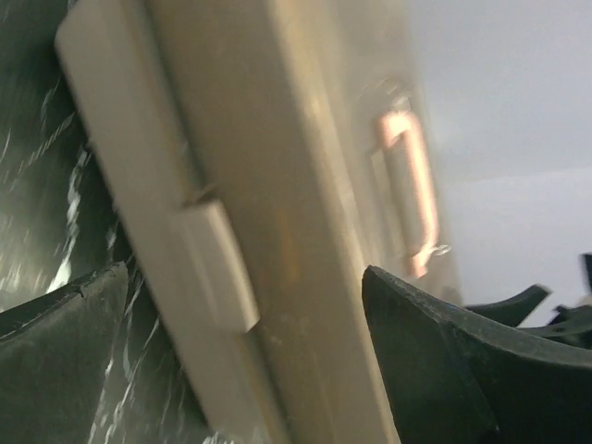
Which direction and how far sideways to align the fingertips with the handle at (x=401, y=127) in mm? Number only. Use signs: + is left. -118
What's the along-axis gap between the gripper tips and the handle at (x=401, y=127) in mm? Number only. 169
